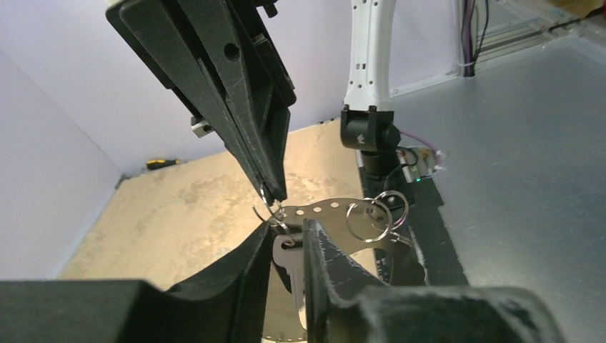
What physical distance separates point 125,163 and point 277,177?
978 millimetres

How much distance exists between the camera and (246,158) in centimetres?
16.3

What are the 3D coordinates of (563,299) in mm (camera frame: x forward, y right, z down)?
(346, 292, 143)

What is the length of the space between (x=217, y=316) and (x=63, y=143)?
99.2cm

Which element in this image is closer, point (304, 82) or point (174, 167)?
point (304, 82)

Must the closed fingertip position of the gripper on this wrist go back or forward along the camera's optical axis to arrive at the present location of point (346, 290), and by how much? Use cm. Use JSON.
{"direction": "back", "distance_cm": 7.5}

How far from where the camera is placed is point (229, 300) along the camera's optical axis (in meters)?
0.069

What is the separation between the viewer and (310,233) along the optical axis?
0.428 ft

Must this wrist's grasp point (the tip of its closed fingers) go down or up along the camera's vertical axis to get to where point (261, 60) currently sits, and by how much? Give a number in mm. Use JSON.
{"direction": "up", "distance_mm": 96}

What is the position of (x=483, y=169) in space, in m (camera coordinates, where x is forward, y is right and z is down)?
(0.516, 0.297, -0.008)

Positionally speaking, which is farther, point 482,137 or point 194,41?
point 482,137

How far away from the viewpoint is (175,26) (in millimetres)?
153

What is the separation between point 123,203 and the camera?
83.3cm

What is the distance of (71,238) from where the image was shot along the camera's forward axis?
0.773m

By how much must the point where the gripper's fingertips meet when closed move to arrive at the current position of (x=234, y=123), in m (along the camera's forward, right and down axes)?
(0.016, -0.031, -0.051)

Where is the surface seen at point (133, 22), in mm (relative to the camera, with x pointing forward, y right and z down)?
(151, -87, -75)

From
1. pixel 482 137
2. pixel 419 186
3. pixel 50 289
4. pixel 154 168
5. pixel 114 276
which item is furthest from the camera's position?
pixel 154 168

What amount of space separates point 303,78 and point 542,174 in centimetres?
53.7

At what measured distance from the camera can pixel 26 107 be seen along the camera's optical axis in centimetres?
74.5

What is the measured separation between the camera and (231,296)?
0.072 meters

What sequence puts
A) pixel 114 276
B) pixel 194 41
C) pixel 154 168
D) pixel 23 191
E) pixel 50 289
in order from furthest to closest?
pixel 154 168, pixel 23 191, pixel 114 276, pixel 194 41, pixel 50 289

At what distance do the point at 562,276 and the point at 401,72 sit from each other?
0.550 m

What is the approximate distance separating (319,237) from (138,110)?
0.876 meters

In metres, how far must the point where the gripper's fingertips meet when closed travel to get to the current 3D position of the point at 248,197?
0.539

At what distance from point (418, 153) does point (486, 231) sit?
7.14 inches

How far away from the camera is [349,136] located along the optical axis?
1.648 ft
